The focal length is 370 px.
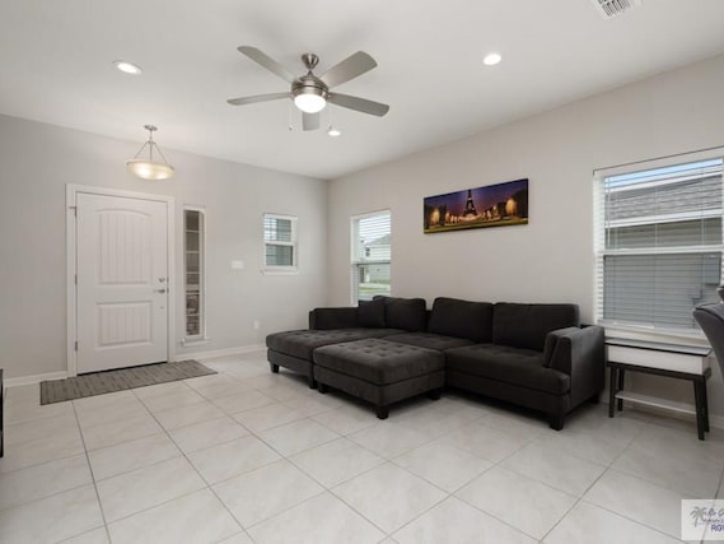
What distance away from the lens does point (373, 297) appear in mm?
5302

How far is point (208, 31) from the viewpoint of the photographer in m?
2.48

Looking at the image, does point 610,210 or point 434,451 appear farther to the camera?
point 610,210

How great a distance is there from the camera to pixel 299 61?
2819mm

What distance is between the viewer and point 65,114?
3806 mm

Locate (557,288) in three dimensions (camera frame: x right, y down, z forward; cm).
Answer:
(191, 16, 357)

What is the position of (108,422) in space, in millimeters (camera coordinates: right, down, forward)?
(-1992, 1183, 2958)

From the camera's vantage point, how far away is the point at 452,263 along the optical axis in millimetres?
4518

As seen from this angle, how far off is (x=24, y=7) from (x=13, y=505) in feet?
9.24

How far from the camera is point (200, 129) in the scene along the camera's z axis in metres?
4.17

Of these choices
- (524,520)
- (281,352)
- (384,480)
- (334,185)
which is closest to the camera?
(524,520)

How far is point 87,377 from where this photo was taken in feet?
13.6

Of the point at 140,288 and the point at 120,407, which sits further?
the point at 140,288

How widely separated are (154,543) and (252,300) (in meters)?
4.08

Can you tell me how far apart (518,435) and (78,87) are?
180 inches

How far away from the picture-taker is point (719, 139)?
2.68 metres

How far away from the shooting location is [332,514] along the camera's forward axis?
5.91 feet

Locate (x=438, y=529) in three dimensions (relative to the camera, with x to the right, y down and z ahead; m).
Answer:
(0.35, 1.17, 1.68)

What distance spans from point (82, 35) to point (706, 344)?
197 inches

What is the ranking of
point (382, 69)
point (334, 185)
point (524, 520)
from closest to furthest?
point (524, 520), point (382, 69), point (334, 185)

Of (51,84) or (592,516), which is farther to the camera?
(51,84)

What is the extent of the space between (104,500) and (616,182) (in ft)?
14.2

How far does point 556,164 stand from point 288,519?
3.64 meters
